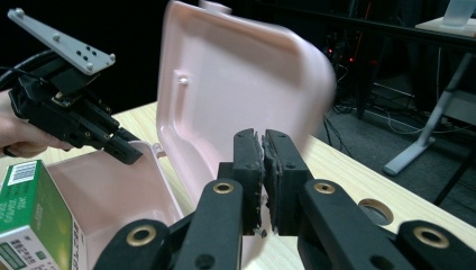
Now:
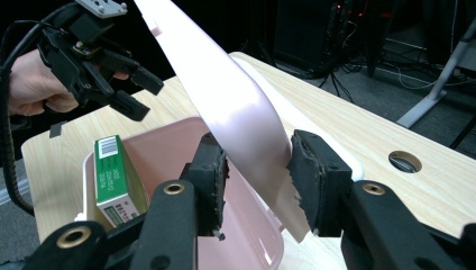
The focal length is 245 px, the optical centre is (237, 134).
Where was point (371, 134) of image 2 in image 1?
[341, 178]
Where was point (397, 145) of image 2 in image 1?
[370, 193]
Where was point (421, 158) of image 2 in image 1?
[394, 209]
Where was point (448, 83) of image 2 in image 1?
[436, 131]
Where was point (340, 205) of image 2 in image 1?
on the gripper
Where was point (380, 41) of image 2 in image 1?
[368, 85]
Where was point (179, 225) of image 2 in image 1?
on the gripper
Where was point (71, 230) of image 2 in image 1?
on the gripper
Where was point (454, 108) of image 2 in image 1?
[442, 156]
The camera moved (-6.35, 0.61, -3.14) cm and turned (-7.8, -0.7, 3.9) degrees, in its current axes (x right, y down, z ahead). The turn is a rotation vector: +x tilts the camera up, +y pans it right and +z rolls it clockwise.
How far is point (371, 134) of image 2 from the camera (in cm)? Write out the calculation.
Match in image 1: (341, 178)
Lens distortion: small
With the camera's turn undone = (341, 178) rotated by (7.8, 0.7, -3.9) degrees = (345, 137)
Disparity in x = 345 - 371 = -26 px
Pixels from centre = 345 - 237 = 108 px
Depth = (focal length * move right - pixels from centre * move ahead) / disparity = (245 * (-6.35) - 108 * (-3.14)) / (-26) = (-1555.75 - (-339.12)) / (-26) = -1216.63 / (-26) = 46.8 cm
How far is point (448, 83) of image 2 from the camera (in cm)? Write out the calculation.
Match in image 1: (436, 131)
Lens distortion: small
With the camera's turn undone = (436, 131) rotated by (7.8, 0.7, -3.9) degrees = (442, 83)
Disparity in x = 442 - 448 = -6 px, too small to triangulate
Depth by eye ~ 153.2 cm
